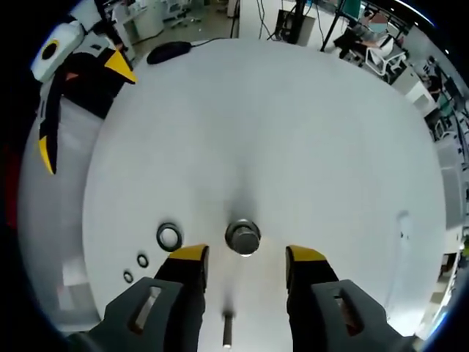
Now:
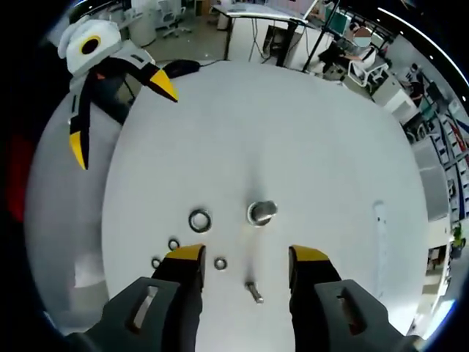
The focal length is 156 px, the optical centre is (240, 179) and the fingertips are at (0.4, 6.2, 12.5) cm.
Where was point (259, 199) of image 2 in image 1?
[253, 202]
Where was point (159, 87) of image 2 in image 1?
[115, 72]
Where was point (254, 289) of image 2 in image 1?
[230, 323]
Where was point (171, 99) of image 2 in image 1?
[131, 83]
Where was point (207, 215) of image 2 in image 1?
[176, 230]
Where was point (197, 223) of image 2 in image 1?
[165, 240]
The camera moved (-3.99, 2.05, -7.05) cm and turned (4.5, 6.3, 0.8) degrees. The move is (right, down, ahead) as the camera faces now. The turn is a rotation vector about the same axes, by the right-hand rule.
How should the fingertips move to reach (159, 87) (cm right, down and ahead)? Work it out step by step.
Match in image 1: (115, 72)
Lens distortion: too large to triangulate
Depth: about 14.4 cm
Right of the camera: about -9.7 cm
Down from the camera: about -10.9 cm
Offset = (right, down, depth) - fingertips = (-9.7, -10.9, 14.4) - (0.4, 6.2, 12.5) = (-10.1, -17.1, 1.9) cm
Between the fingers? no
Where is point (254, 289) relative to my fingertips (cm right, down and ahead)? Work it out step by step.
Match in image 1: (230, 323)
Lens distortion: too large to triangulate
Depth: about 17.1 cm
Right of the camera: about 1.9 cm
Down from the camera: about 14.8 cm
Offset = (right, down, depth) - fingertips = (1.9, 14.8, 17.1) - (0.4, 6.2, 12.5) = (1.5, 8.6, 4.6) cm
Between the fingers? no
